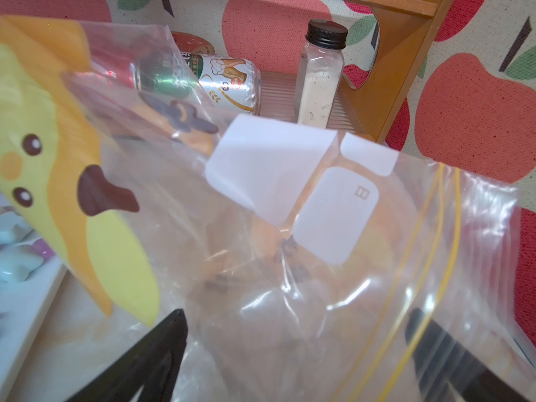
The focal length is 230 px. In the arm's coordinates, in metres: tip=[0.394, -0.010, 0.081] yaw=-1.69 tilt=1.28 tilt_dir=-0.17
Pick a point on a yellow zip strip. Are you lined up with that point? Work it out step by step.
Yellow zip strip: at (416, 338)
Spot straight below the gripper: (277, 363)
Offset right in the image ~ 0.049 m
Offset up in the image ~ -0.005 m, after correcting for the viewing angle (in raw pixels, the point is above the landing spot)
Image right, in the arm's axes = (cos(yaw), sin(yaw)) = (cos(-1.69), sin(-1.69)) = (-0.119, -0.993)
Image up, in the arm's axes = (-sin(yaw), cos(yaw)) = (0.993, -0.119)
Move = offset right * image right + offset up * image up = 0.049 * (-0.119, -0.993) + (-0.005) * (0.993, -0.119) = (-0.011, -0.048) m
Goal = tip + move = (0.394, -0.010) + (-0.011, -0.048) = (0.383, -0.058) m
Length of the move = sqrt((-0.011)**2 + (-0.048)**2) = 0.049 m
Lined up (within 0.02 m)? 0.049 >= 0.02, so no
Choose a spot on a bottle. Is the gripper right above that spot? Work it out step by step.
Bottle: at (322, 57)
Spot straight below the gripper: (277, 363)
Offset right in the image ~ 0.021 m
Offset up in the image ~ 0.229 m
Image right, in the arm's axes = (cos(yaw), sin(yaw)) = (cos(-1.69), sin(-1.69)) = (-0.119, -0.993)
Image up, in the arm's axes = (-sin(yaw), cos(yaw)) = (0.993, -0.119)
Move = offset right * image right + offset up * image up = 0.021 * (-0.119, -0.993) + 0.229 * (0.993, -0.119) = (0.225, -0.048) m
Goal = tip + move = (0.394, -0.010) + (0.225, -0.048) = (0.619, -0.058) m
Length of the move = sqrt(0.225**2 + (-0.048)**2) = 0.230 m
Lined up (within 0.02 m)? 0.230 >= 0.02, so no
